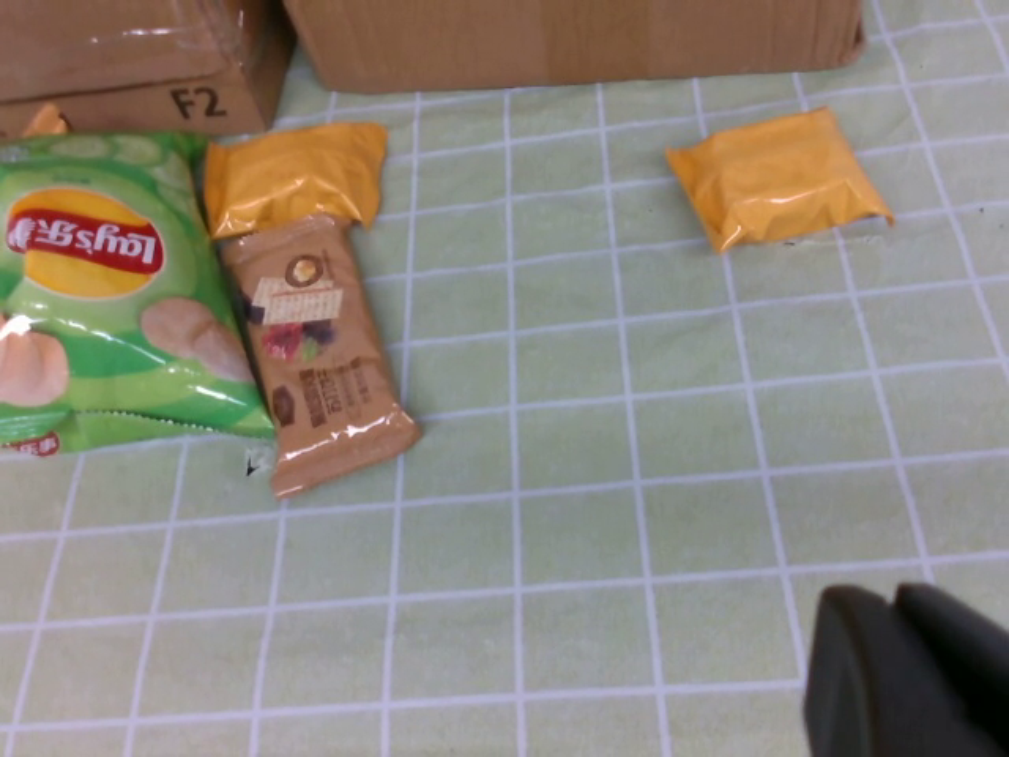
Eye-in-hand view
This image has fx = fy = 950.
Distance of the orange packet at (778, 174) from the lens? -> Roughly 414mm.
I'm curious how wide the orange packet at (778, 174) is. -> Maybe 73mm.
